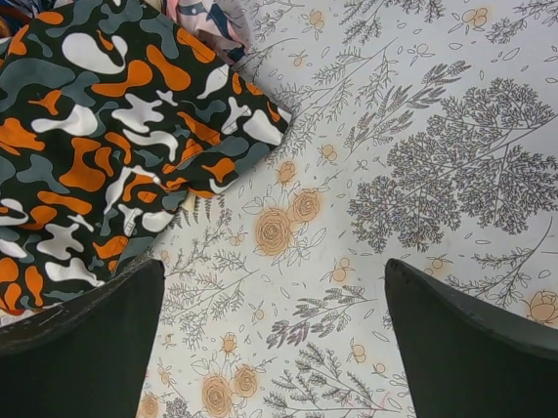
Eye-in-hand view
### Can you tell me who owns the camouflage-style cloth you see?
I can't tell from the photo who owns it.

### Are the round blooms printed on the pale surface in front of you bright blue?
No, they're pale orange.

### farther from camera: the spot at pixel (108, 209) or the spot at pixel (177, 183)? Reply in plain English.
The spot at pixel (108, 209) is farther.

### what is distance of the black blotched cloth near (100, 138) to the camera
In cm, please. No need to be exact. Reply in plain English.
Around 35 centimeters.

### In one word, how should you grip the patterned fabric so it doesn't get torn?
Gently

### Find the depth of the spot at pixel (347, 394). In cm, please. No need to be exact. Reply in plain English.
I'd estimate 29 centimeters.

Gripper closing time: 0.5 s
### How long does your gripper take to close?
My gripper takes 0.5 s to close.

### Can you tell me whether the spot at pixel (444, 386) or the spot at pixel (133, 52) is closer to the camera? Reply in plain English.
That would be the spot at pixel (444, 386).

